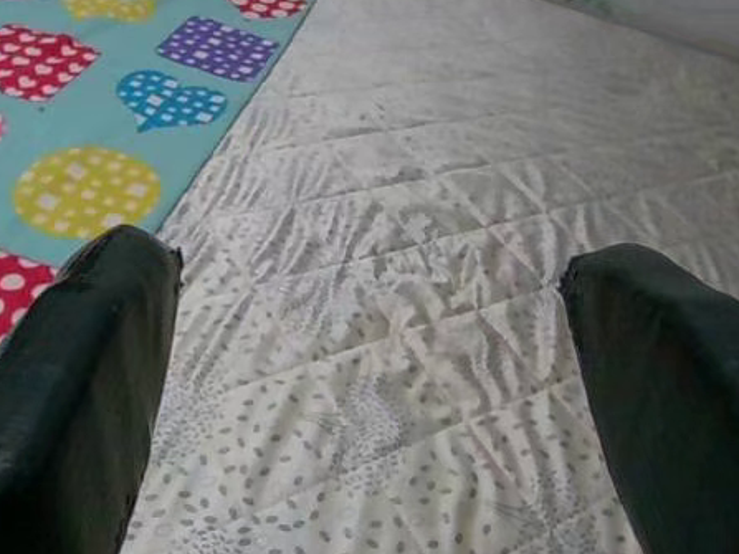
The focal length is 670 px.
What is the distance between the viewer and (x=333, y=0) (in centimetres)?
101.1

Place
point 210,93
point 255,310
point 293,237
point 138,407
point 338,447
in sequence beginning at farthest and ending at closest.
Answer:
1. point 210,93
2. point 293,237
3. point 255,310
4. point 338,447
5. point 138,407

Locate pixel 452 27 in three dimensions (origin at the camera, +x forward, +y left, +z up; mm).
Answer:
(1057, -131, 395)

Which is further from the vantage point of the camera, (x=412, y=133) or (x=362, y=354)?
(x=412, y=133)

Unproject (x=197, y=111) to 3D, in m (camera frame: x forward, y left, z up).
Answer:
(0.719, 0.189, 0.181)

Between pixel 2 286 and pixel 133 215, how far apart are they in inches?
5.05

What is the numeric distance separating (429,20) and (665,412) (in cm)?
105.9

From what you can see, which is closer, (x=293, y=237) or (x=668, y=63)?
(x=293, y=237)

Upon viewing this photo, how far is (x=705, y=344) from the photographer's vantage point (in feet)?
0.24

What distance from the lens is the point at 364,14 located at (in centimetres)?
100.7

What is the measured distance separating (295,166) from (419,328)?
0.749 ft

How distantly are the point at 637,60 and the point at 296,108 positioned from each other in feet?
2.25

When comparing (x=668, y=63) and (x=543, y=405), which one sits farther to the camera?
(x=668, y=63)

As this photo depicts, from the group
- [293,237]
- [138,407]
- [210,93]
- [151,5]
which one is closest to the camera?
[138,407]

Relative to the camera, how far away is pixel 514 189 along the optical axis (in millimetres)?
781

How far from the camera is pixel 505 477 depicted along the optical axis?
1.680 feet

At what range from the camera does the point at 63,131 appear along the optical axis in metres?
0.64

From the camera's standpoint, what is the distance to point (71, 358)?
2.47 inches

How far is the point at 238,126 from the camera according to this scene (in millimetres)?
722

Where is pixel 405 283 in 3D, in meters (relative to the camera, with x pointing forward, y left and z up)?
(0.625, -0.032, -0.006)

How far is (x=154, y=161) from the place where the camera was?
642mm

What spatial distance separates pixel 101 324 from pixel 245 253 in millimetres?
534

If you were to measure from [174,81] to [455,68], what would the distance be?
412mm
